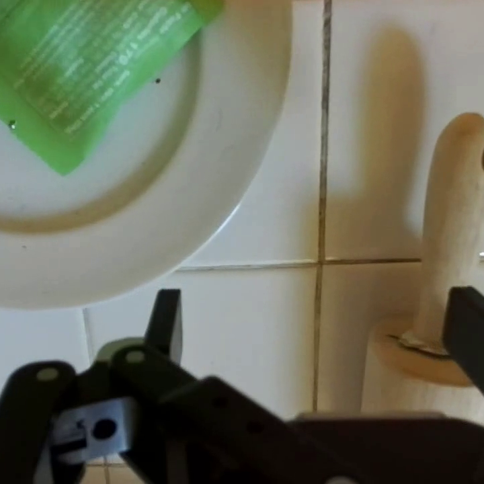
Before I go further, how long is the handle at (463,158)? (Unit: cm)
8.6 cm
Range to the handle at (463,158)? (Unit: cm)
17.7 cm
